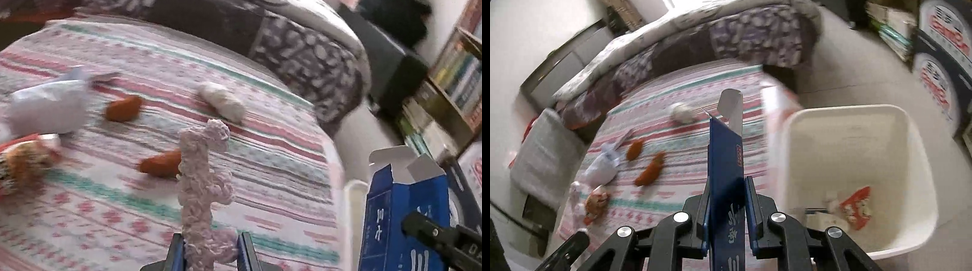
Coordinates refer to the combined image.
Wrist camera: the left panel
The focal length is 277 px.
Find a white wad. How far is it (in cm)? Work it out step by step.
Pixel: (221, 100)
Endpoints: (203, 82), (243, 119)
Apparent span = sqrt((243 - 203)**2 + (119 - 82)**2) = 54 px
Real span ~ 7.9 cm
Distance = focal length * real span / apparent span = 277 * 7.9 / 54 = 40.5 cm
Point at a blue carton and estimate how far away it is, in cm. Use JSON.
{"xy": [398, 237], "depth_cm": 17.8}
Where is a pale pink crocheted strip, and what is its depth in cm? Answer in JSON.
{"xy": [201, 219], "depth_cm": 12.5}
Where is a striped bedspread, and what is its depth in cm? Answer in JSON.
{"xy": [47, 233], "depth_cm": 21.4}
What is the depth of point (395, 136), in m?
1.16
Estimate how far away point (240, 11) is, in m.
0.56
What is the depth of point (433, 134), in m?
0.84
